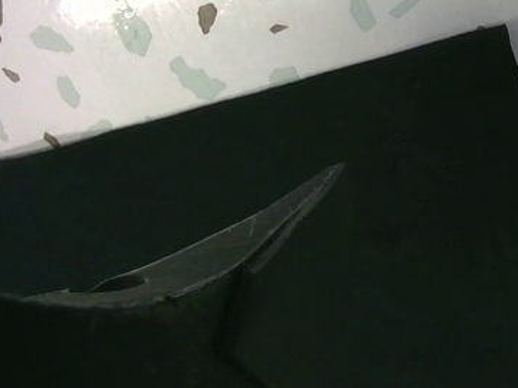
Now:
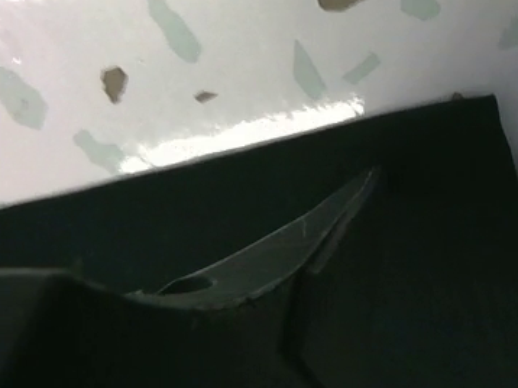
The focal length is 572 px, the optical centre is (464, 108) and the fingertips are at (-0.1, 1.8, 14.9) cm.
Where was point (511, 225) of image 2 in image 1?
out of view
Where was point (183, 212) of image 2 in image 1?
[251, 131]
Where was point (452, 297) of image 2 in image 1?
[472, 213]
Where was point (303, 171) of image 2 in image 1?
[352, 95]
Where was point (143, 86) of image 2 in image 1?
[230, 19]
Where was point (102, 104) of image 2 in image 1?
[195, 35]
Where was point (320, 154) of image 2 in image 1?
[367, 79]
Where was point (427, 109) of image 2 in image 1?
[456, 38]
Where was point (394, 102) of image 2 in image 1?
[429, 33]
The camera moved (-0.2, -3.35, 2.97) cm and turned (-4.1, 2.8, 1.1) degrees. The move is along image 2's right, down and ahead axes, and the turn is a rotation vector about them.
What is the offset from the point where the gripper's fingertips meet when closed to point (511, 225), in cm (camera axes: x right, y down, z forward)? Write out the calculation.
In image 1: out of view, so can't triangulate
Estimated depth ≈ 15.7 cm
Right of the camera = (x - centre x) * depth / focal length = (511 - 464) * 15.7 / 572 = 1.3 cm
Down from the camera = (y - centre y) * depth / focal length = (225 - 108) * 15.7 / 572 = 3.2 cm
From the fingertips = (right, down, depth) - fingertips = (1.3, 3.2, 15.7) - (-0.1, 1.8, 14.9) = (1.4, 1.4, 0.8) cm
If I closed now, would that point be between the fingertips? maybe
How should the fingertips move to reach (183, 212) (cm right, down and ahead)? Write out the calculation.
In image 1: (251, 131)
Lens distortion: small
Corrected for the turn = (251, 131) rotated by (4.1, -2.8, -1.1) degrees = (219, 95)
Parallax in y = 95 - 212 = -117 px
Pixels from centre = 95 - 108 = -13 px
Depth = (focal length * move down - pixels from centre * move ahead) / parallax = (572 * (-3.35) - (-13) * 2.97) / (-117) = (-1916.2 - (-38.61)) / (-117) = -1877.59 / (-117) = 16.0 cm
Right of the camera = (x - centre x) * depth / focal length = (183 - 464) * 16.0 / 572 = -7.9 cm
Down from the camera = (y - centre y) * depth / focal length = (212 - 108) * 16.0 / 572 = 2.9 cm
From the fingertips = (right, down, depth) - fingertips = (-7.9, 2.9, 16.0) - (-0.1, 1.8, 14.9) = (-7.8, 1.1, 1.1) cm
If I closed now, would that point be between the fingertips? no
